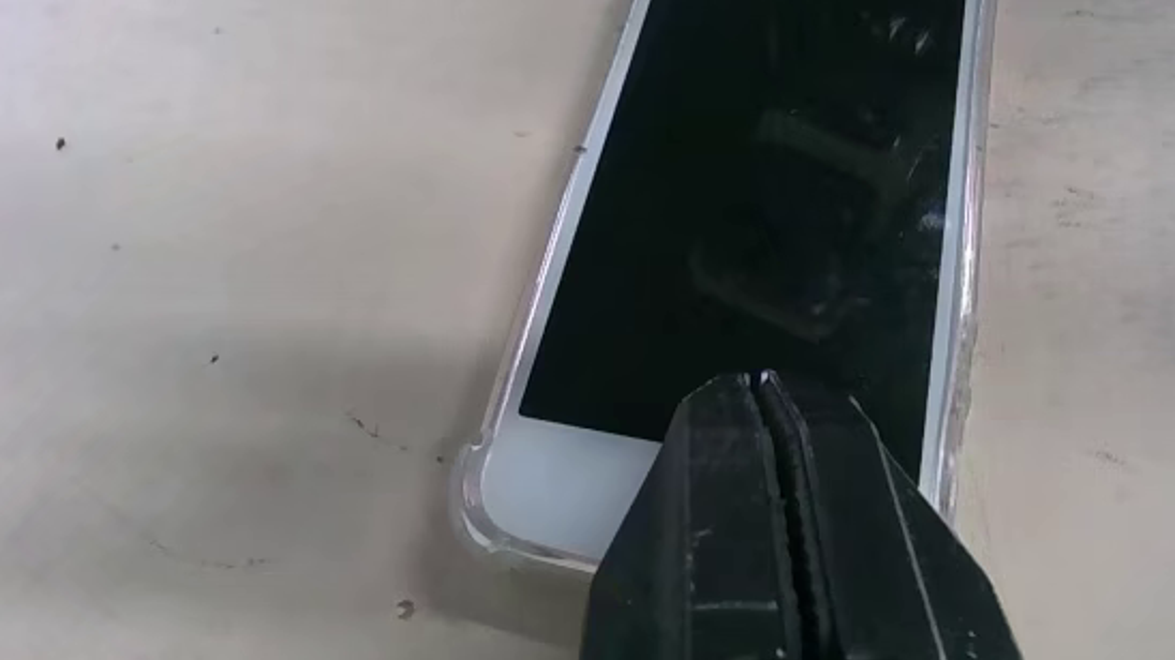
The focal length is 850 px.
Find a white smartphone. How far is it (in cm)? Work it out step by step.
Location: (770, 206)
Edge pixels: (557, 218), (973, 258)
Span in pixels = sqrt((973 - 557)^2 + (258 - 218)^2) = 418 px
Real span ≈ 6.0 cm
Distance = focal length * real span / span in pixels = 850 * 6.0 / 418 = 12.2 cm
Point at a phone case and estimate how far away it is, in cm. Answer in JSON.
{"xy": [470, 517], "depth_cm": 10.5}
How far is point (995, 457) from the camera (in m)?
0.107
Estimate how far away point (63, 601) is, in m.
0.103
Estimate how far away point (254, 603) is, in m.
0.102
